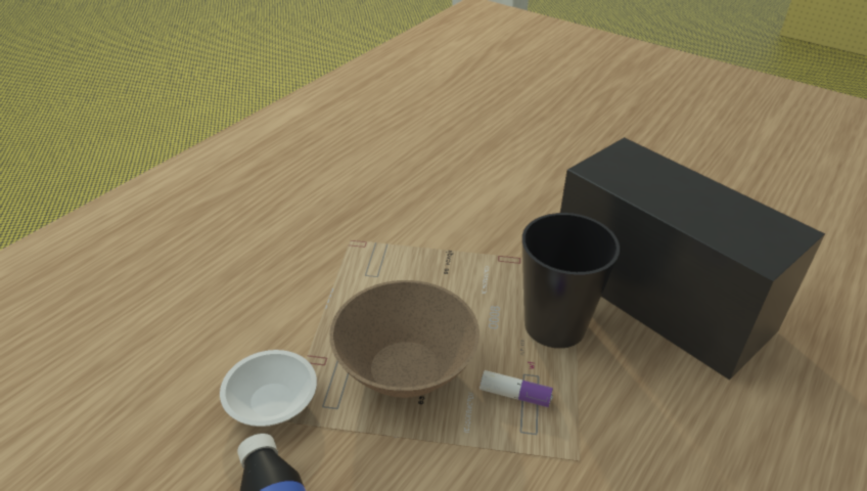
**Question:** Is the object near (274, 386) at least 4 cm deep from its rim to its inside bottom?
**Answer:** no

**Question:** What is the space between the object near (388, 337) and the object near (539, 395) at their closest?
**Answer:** 2 cm

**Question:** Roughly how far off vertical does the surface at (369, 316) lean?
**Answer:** 33°

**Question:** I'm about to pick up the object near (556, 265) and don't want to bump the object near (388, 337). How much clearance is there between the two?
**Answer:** 6 cm

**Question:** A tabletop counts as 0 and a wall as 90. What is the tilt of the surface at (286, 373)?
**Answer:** 41°

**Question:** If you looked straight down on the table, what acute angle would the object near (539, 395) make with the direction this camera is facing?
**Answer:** 73°

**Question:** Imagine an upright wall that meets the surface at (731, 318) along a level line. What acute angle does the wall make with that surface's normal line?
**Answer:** 90°

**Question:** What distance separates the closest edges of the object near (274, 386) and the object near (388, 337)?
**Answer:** 3 cm

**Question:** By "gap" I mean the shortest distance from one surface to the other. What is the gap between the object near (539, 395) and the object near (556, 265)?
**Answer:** 6 cm

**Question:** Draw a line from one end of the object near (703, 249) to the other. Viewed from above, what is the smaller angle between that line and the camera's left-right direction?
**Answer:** 48°

